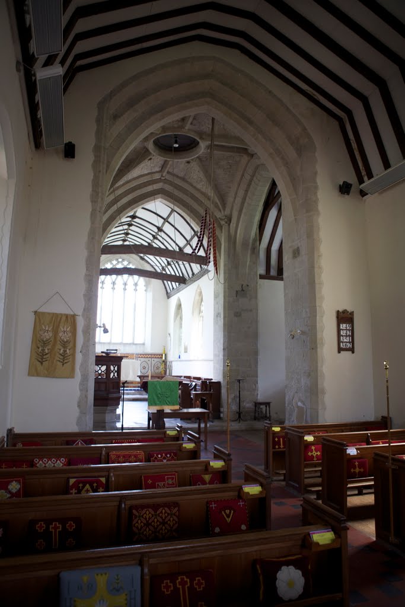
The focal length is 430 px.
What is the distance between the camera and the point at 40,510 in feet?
7.11

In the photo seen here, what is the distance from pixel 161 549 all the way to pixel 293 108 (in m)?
6.57

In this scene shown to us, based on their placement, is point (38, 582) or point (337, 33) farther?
point (337, 33)

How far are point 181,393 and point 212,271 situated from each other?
3616 mm

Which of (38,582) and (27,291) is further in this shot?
(27,291)

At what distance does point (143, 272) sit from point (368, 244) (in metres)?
8.72

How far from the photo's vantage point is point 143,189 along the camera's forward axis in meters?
10.4

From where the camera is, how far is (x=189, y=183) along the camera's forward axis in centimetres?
1021

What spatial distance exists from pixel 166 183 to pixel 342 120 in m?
4.74

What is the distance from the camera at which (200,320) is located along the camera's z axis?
14.8 meters

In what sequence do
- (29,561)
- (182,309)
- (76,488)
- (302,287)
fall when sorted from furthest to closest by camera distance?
(182,309) > (302,287) > (76,488) > (29,561)

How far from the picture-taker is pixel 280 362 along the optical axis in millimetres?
10555

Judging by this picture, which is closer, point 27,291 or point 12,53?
point 12,53

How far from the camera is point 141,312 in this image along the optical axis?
20.3 meters

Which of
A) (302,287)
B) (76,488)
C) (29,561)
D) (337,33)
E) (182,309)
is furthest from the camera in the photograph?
(182,309)

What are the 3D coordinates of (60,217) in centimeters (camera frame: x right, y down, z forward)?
(-189, -115, 569)

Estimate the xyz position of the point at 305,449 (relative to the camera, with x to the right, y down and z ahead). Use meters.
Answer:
(1.09, 1.54, 4.50)

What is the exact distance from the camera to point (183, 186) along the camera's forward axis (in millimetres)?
10281

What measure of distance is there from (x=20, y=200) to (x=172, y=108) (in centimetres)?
328

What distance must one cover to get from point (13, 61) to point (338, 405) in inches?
221

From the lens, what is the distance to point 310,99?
661cm

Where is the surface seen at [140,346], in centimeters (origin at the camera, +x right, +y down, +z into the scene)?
(-291, 201, 1991)

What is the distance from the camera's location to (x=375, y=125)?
6055 mm
